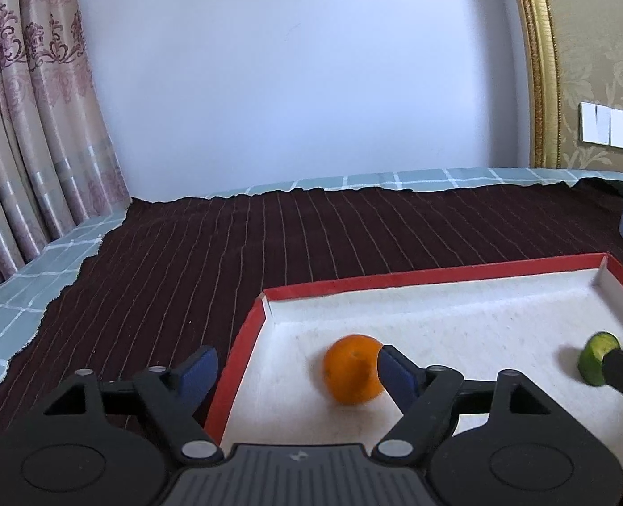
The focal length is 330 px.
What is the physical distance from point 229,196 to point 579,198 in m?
0.60

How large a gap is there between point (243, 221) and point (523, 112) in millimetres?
654

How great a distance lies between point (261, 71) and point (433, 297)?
74.5 centimetres

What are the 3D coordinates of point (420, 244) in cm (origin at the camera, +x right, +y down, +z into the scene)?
(11.6, -1.0, 34.6)

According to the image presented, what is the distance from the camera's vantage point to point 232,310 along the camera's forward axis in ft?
0.97

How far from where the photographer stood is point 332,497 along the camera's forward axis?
45mm

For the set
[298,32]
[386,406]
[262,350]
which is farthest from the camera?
[298,32]

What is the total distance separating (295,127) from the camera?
819 mm

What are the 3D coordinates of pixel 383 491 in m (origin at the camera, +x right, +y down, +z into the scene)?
(0.013, 0.041, 0.046)

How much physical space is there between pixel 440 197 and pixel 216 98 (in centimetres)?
66.7

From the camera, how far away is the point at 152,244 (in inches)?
18.02

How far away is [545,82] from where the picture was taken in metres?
0.50

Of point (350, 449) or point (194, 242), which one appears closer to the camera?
point (350, 449)

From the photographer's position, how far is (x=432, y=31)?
2.005ft

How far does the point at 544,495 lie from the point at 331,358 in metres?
0.16

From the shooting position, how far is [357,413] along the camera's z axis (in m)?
0.18

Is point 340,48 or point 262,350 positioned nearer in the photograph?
point 262,350

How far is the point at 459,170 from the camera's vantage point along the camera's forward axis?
0.55 m

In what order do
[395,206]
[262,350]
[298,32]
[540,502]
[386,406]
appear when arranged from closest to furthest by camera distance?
[540,502] < [386,406] < [262,350] < [395,206] < [298,32]

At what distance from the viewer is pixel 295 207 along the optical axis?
1.586 feet

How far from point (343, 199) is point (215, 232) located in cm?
18.8

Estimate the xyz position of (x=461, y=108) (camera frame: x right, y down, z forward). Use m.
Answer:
(0.357, -0.347, 0.688)

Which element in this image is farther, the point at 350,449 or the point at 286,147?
the point at 286,147
